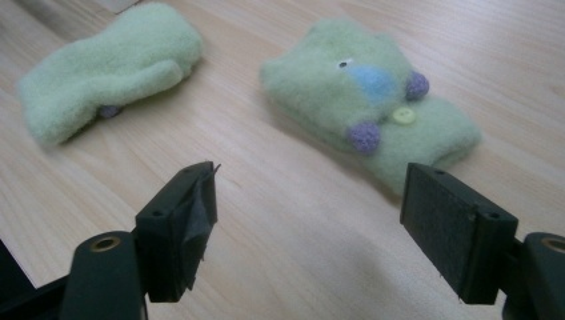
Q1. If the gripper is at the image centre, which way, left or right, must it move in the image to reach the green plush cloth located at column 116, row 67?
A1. left

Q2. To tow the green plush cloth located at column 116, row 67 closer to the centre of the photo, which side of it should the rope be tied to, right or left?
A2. right

